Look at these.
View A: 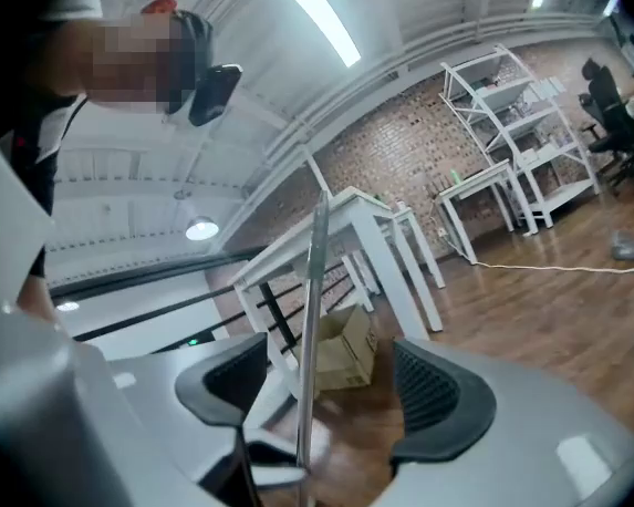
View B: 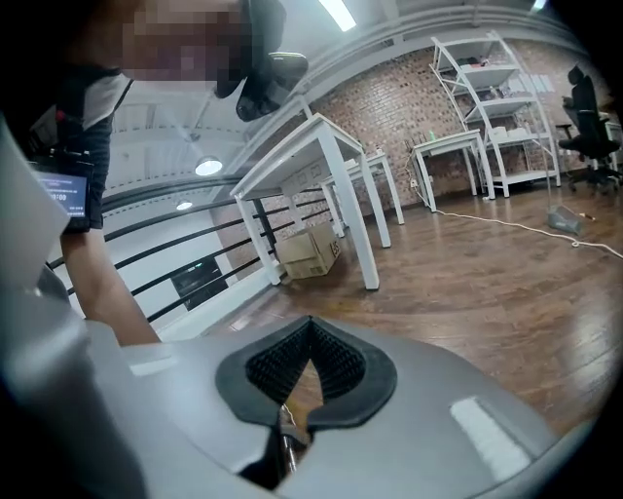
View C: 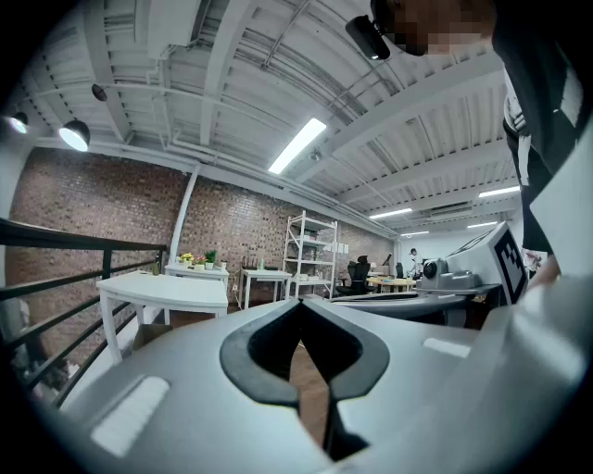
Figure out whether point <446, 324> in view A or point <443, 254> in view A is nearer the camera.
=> Between point <446, 324> in view A and point <443, 254> in view A, the nearer to the camera turns out to be point <446, 324> in view A.
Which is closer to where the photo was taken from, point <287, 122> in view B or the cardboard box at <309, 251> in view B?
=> Of point <287, 122> in view B and the cardboard box at <309, 251> in view B, the one in front from the camera's view is the cardboard box at <309, 251> in view B.
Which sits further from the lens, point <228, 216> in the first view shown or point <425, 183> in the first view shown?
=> For point <425, 183> in the first view shown versus point <228, 216> in the first view shown, the deeper object is point <228, 216> in the first view shown.
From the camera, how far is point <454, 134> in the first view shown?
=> From the lens, point <454, 134> in the first view shown is about 5 ft away.
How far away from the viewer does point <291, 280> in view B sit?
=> The depth at point <291, 280> in view B is 3 ft.
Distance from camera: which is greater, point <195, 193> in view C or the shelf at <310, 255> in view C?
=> Of point <195, 193> in view C and the shelf at <310, 255> in view C, the more distant from the viewpoint is the shelf at <310, 255> in view C.
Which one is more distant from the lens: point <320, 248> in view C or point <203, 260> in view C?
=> Of the pair point <320, 248> in view C and point <203, 260> in view C, the one farther out is point <320, 248> in view C.
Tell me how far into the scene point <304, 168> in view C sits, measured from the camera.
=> Along the camera's viewing axis, point <304, 168> in view C is 8 ft out.
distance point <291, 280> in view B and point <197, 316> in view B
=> Straight-line distance, point <291, 280> in view B to point <197, 316> in view B: 2 ft.
